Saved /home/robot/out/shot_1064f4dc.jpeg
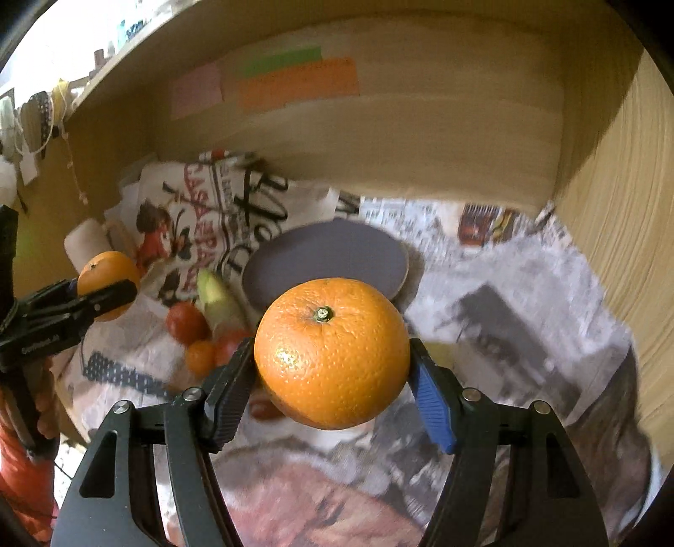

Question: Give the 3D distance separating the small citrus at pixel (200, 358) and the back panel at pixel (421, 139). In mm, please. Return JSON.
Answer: {"value_mm": 382}

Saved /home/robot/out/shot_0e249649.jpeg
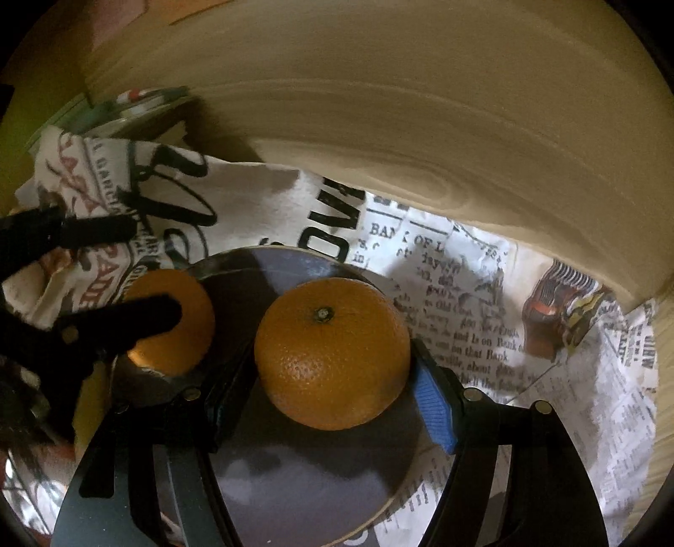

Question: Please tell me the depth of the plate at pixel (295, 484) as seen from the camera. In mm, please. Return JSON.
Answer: {"value_mm": 104}

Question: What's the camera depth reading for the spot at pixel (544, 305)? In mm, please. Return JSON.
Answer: {"value_mm": 167}

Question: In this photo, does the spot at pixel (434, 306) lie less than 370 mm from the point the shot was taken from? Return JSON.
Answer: {"value": true}

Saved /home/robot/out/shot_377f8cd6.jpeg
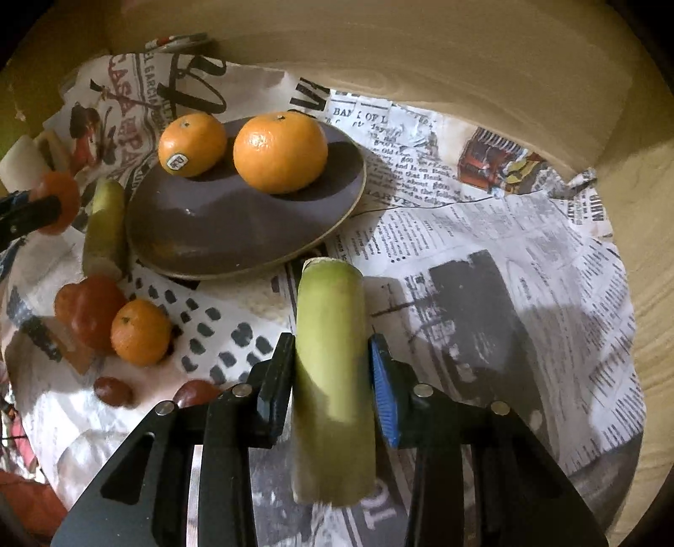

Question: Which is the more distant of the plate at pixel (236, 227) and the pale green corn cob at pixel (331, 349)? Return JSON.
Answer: {"value": "plate"}

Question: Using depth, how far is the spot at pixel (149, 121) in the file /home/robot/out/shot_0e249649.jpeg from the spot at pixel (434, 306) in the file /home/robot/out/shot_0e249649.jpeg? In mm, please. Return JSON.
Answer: {"value_mm": 274}

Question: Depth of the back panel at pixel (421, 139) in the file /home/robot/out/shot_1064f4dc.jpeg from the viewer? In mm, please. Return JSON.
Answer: {"value_mm": 320}

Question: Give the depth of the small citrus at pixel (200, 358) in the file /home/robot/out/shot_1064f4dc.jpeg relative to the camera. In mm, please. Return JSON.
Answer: {"value_mm": 200}

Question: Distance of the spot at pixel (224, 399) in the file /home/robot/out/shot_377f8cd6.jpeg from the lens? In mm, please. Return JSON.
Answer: {"value_mm": 70}

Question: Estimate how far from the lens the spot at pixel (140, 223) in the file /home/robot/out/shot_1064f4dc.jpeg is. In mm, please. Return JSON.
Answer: {"value_mm": 372}

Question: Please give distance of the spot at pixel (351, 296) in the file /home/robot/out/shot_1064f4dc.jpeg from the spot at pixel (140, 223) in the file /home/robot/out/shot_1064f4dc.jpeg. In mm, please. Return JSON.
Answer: {"value_mm": 456}

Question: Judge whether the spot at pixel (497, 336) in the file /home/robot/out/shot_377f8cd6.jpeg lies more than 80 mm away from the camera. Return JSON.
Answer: {"value": true}

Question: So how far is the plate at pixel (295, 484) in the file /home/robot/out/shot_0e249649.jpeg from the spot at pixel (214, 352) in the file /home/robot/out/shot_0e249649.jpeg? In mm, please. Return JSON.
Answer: {"value_mm": 90}

